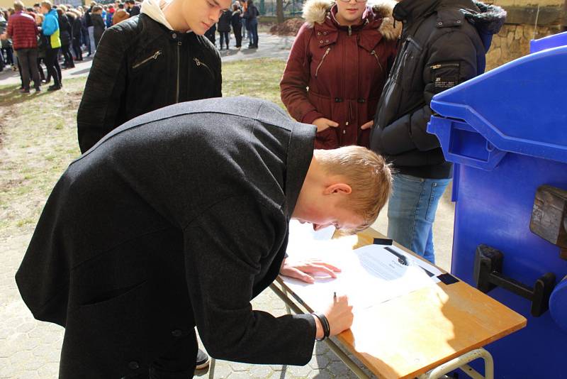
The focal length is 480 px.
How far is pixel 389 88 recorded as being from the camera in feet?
6.97

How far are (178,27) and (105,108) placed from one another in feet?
1.53

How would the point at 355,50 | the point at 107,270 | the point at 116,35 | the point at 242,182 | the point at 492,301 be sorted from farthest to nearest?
the point at 355,50, the point at 116,35, the point at 492,301, the point at 107,270, the point at 242,182

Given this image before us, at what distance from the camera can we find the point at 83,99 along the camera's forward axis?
1989 mm

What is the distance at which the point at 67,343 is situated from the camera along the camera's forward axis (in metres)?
1.26

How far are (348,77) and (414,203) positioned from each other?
2.29 ft

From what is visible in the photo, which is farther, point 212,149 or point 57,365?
point 57,365

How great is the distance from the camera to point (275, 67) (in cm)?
1213

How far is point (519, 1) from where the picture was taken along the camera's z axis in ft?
19.1

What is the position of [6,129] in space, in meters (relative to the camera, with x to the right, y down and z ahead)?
(-4.18, -0.90, 7.25)

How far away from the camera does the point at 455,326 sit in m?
1.34

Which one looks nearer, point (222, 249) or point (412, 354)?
point (222, 249)

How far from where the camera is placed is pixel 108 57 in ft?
6.37

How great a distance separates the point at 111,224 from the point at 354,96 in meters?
1.57

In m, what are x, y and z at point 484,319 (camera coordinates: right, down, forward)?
(0.57, 0.37, 1.37)

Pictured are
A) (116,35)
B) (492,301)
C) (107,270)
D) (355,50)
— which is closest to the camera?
(107,270)

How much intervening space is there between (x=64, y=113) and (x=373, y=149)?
730 centimetres

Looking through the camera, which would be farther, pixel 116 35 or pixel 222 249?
pixel 116 35

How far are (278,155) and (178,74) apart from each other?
1.13 meters

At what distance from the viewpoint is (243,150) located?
1.06m

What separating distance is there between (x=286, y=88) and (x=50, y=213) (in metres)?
1.60

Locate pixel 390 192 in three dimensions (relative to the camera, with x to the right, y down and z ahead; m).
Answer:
(0.30, 0.01, 1.35)

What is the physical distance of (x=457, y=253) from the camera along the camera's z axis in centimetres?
175
